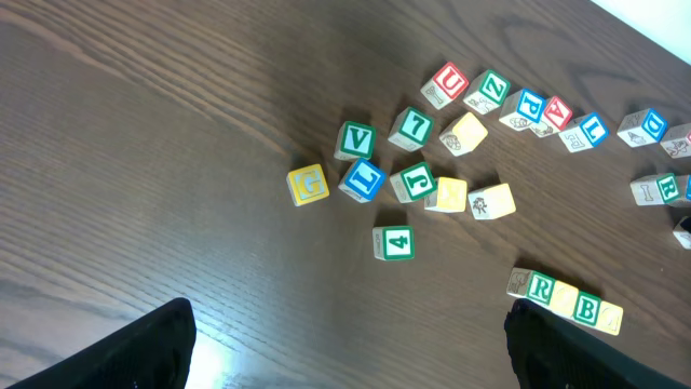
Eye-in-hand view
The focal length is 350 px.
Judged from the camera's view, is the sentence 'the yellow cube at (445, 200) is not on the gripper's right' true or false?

false

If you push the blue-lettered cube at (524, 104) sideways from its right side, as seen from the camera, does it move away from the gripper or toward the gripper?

toward the gripper

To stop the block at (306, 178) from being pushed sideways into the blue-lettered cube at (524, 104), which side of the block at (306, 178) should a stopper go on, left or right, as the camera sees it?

right

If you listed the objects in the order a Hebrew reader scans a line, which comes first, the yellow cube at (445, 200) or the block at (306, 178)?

the yellow cube

